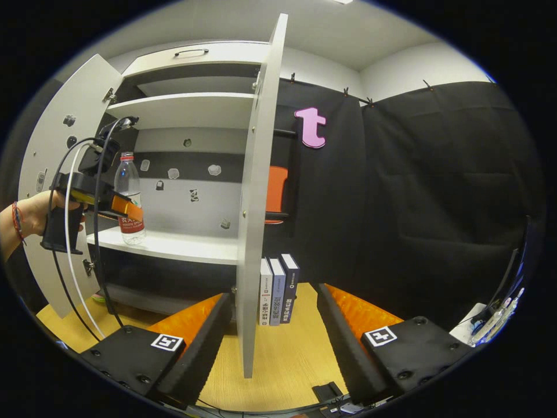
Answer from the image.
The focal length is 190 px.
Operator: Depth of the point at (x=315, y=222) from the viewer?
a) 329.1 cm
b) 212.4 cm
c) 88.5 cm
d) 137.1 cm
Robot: c
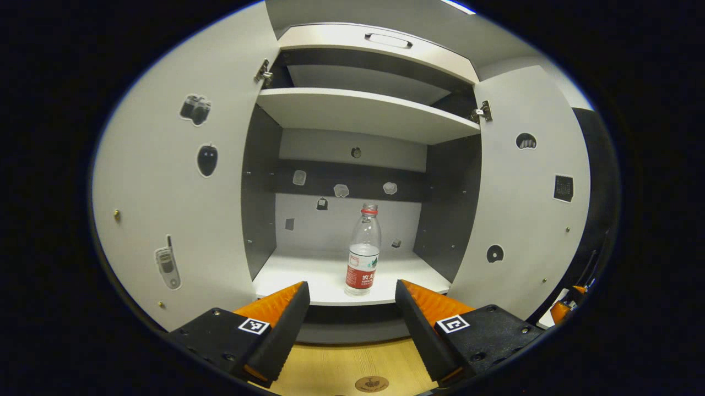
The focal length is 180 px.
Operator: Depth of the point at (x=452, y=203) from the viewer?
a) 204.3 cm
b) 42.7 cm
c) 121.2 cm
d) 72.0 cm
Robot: b
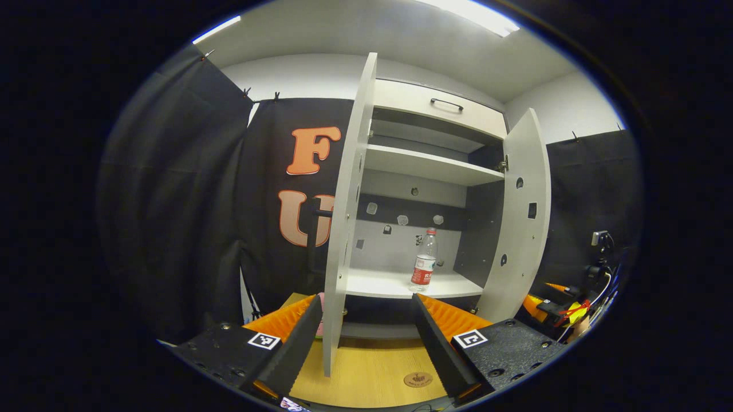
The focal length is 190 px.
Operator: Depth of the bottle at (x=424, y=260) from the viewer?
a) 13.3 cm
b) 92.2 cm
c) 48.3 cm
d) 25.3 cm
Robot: c
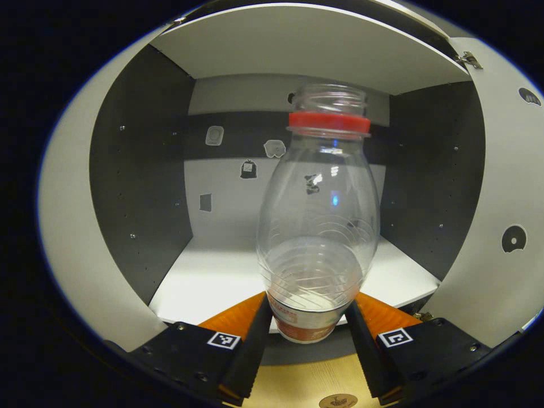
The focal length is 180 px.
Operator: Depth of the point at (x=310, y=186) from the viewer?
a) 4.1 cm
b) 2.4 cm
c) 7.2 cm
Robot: c
